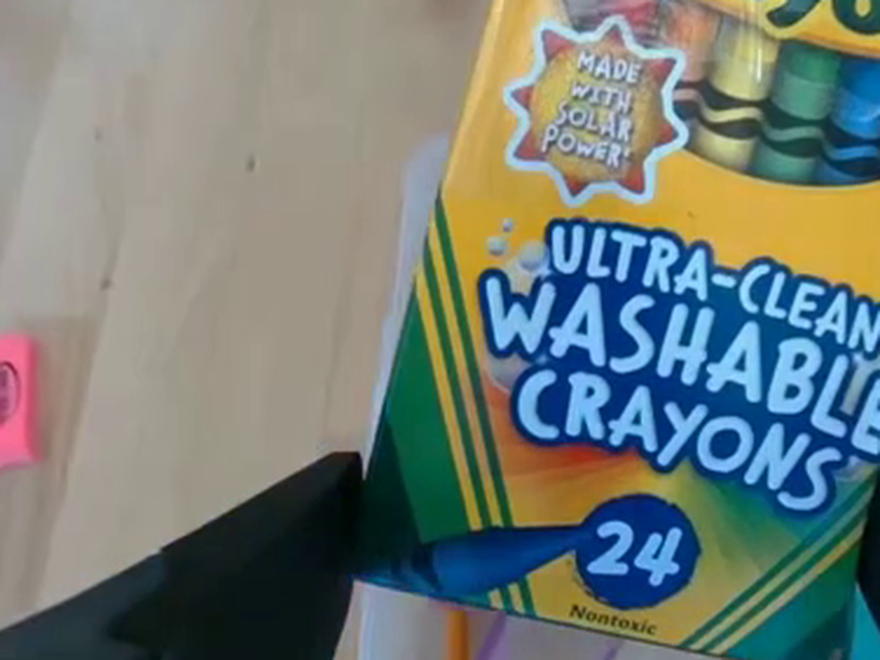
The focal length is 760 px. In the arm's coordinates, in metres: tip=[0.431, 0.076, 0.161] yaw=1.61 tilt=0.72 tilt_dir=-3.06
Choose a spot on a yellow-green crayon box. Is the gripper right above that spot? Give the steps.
Yellow-green crayon box: at (693, 289)
Going straight down, the gripper lands at: (609, 486)
Error right in the image ≈ 0.009 m
Error up in the image ≈ 0.018 m
Image right, in the arm's axes = (cos(yaw), sin(yaw)) = (cos(1.61), sin(1.61)) = (-0.039, 0.999)
Image up, in the arm's axes = (-sin(yaw), cos(yaw)) = (-0.999, -0.039)
Move = error right × image right + error up × image up = 0.009 × (-0.039, 0.999) + 0.018 × (-0.999, -0.039) = (-0.018, 0.008) m
Goal = tip + move = (0.431, 0.076) + (-0.018, 0.008) = (0.413, 0.084) m
Length of the move = √((-0.018)² + 0.008²) = 0.01970 m
Lined up (within 0.02 m)? 0.01970 < 0.02, so yes
